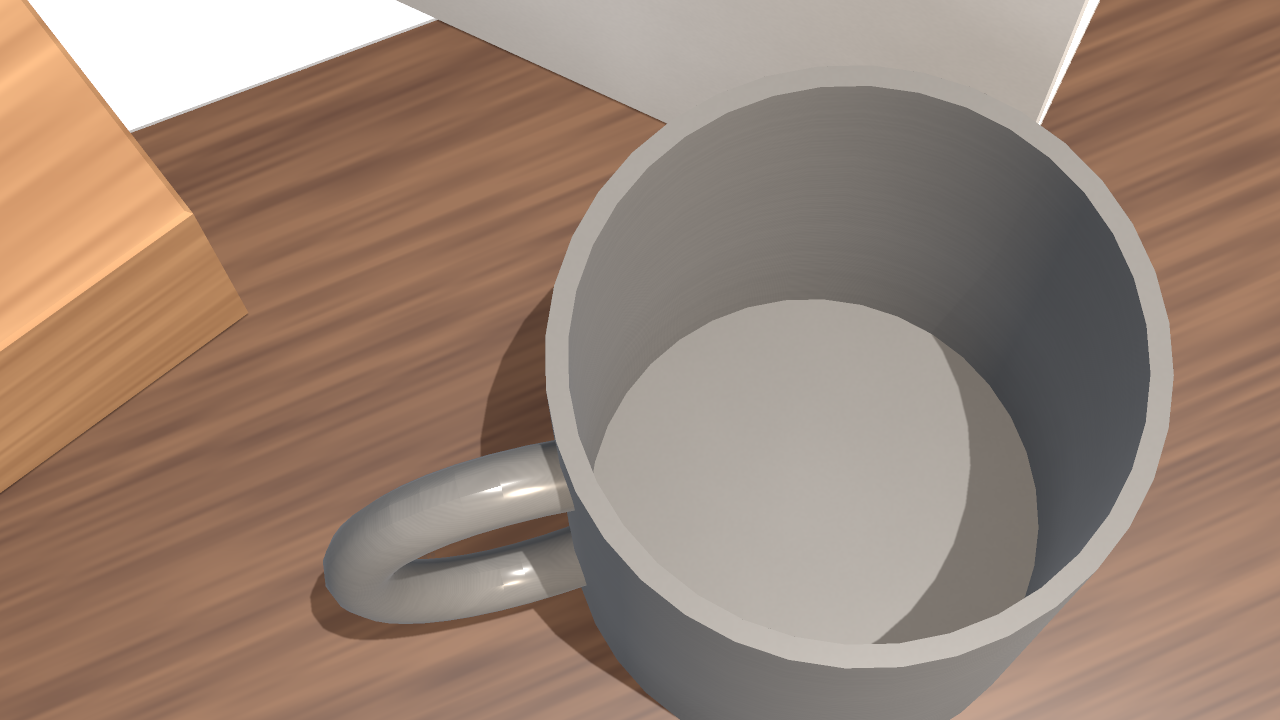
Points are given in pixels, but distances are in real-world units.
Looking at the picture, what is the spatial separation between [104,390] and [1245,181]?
0.201 metres

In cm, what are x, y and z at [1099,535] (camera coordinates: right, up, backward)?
(5.8, -2.2, -30.4)

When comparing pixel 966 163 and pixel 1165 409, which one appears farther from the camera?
pixel 966 163

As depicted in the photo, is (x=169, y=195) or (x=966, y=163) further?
(x=169, y=195)

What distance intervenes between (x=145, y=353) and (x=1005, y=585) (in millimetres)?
149

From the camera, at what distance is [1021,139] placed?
0.320 metres

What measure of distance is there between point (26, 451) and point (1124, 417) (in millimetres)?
184

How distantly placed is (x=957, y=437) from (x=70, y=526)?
0.497ft

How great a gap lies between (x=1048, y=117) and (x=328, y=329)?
0.436 feet

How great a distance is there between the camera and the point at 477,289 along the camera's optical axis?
0.418 metres

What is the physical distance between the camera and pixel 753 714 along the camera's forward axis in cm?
35.5

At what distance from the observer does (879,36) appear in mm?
351

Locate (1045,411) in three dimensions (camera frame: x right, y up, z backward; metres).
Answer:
(0.065, -0.008, -0.383)

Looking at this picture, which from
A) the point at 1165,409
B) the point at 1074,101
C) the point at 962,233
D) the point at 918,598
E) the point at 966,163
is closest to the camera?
the point at 1165,409

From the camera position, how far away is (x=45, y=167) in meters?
0.367

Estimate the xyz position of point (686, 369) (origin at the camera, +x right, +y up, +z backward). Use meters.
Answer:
(0.008, -0.002, -0.410)

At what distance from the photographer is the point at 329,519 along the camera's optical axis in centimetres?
40.7

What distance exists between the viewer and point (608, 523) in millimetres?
305

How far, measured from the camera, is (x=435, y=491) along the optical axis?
0.320 meters

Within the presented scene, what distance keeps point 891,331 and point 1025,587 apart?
4.9 cm

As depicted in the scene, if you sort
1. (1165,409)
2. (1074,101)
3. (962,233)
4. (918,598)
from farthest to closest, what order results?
(1074,101) > (918,598) > (962,233) > (1165,409)

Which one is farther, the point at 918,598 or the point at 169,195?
the point at 918,598

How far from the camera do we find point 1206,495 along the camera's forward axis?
16.02 inches
